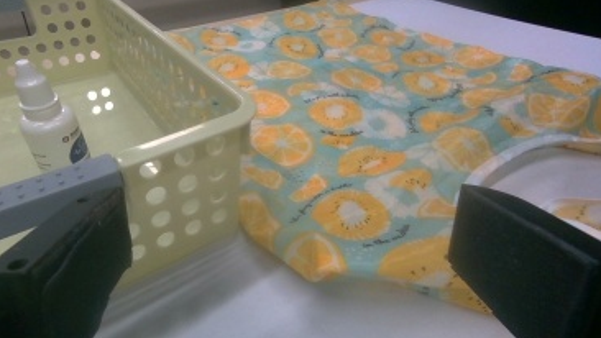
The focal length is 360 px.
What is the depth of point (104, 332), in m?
0.158
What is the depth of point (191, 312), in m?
0.166
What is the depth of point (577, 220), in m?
0.214
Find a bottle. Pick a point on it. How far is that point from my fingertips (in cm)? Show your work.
Where the fingertips would meet: pixel (287, 197), depth ≈ 11.2 cm
Bottle: pixel (46, 123), depth ≈ 19.7 cm
Ahead = object depth − fingertip depth = 19.7 − 11.2 = 8.5 cm
Right of the fingertips ≈ -12.6 cm
Down from the fingertips ≈ -3.6 cm
Straight-line distance = √(ahead² + right² + down²) = √(8.5² + (-12.6)² + (-3.6)²) = 15.6 cm
